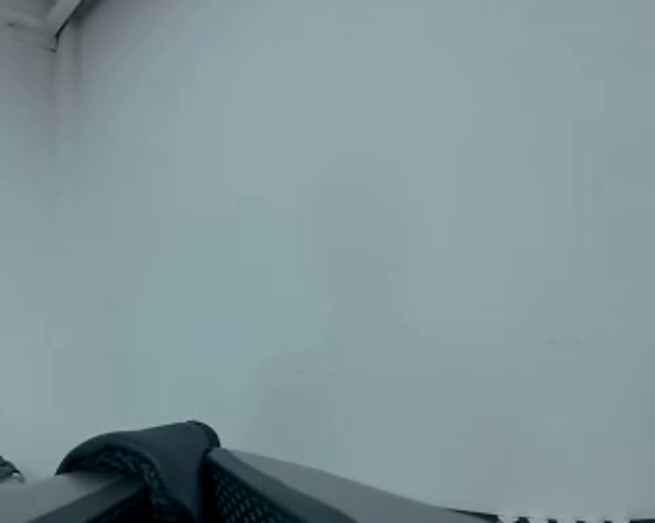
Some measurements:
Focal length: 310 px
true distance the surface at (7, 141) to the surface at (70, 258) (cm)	66.4
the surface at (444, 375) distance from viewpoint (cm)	68.0
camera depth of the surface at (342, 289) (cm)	76.4
